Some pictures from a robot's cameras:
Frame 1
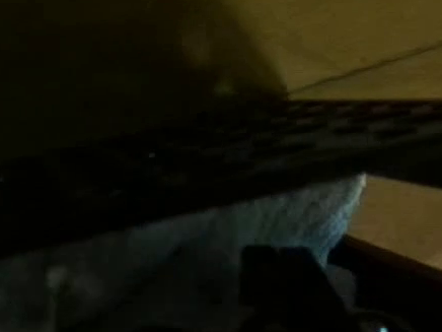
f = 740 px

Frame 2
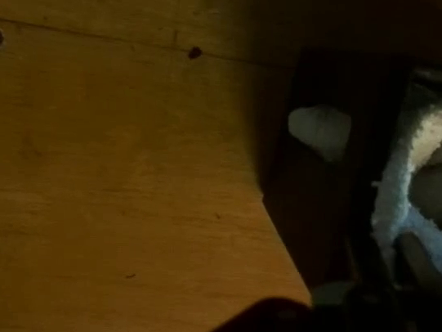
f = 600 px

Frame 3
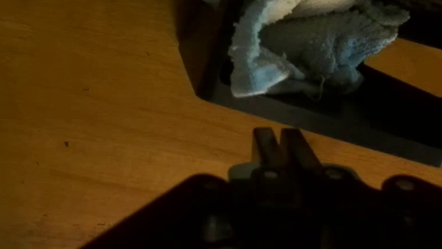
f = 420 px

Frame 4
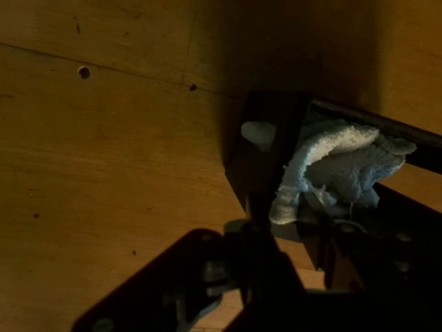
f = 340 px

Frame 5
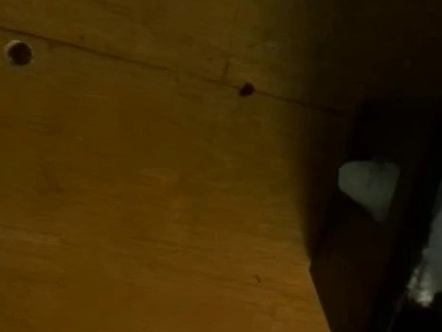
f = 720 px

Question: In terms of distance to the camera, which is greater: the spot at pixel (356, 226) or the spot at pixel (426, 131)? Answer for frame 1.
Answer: spot at pixel (356, 226)

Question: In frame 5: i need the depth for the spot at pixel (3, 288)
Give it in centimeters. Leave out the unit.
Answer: 32

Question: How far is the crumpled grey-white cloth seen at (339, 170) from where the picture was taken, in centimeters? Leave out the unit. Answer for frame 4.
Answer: 23

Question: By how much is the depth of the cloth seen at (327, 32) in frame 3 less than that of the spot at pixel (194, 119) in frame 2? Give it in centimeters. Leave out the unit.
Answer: 6

